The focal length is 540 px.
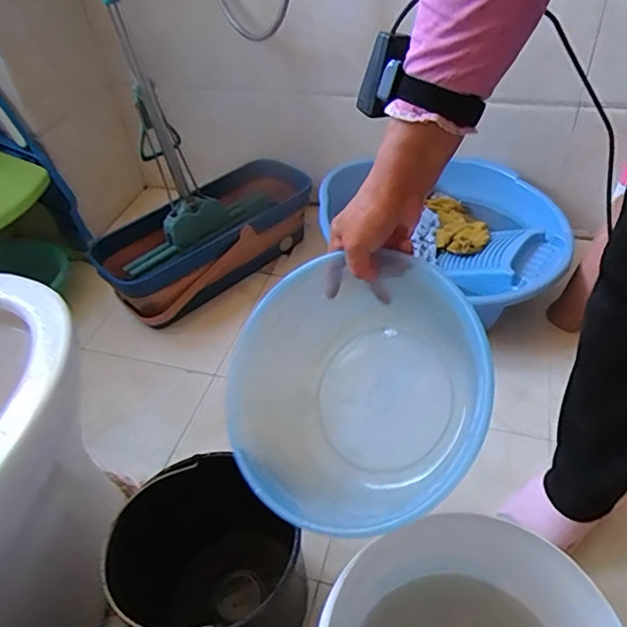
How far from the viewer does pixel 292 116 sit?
4.129 ft

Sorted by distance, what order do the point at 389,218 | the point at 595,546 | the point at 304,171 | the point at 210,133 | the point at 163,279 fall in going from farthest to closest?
the point at 304,171 > the point at 210,133 > the point at 163,279 > the point at 595,546 > the point at 389,218

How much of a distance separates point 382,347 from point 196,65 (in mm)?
810

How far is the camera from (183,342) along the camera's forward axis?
3.595 ft

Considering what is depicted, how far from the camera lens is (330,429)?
1.943ft

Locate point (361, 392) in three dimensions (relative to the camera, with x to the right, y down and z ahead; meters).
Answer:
(0.053, 0.087, 0.598)

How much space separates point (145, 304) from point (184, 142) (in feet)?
1.177

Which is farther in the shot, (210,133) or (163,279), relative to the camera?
(210,133)

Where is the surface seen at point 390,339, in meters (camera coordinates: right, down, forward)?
(0.085, 0.028, 0.599)

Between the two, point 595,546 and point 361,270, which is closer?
point 361,270

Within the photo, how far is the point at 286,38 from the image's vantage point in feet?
3.879

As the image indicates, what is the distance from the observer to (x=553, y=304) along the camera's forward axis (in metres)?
1.045

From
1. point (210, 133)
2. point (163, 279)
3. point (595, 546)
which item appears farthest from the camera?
point (210, 133)

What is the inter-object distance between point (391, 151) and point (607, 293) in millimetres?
287

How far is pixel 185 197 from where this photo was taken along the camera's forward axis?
3.820 ft

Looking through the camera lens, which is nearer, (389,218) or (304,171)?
(389,218)

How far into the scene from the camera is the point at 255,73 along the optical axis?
119.2 centimetres

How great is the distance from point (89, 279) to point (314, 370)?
77.6 centimetres

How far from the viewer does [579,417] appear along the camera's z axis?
0.656m

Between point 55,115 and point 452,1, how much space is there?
103.6 cm

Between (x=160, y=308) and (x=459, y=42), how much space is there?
0.804 m

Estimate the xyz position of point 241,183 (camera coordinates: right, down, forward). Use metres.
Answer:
(-0.166, -0.301, 1.241)

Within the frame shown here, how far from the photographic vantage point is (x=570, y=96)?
103.4cm
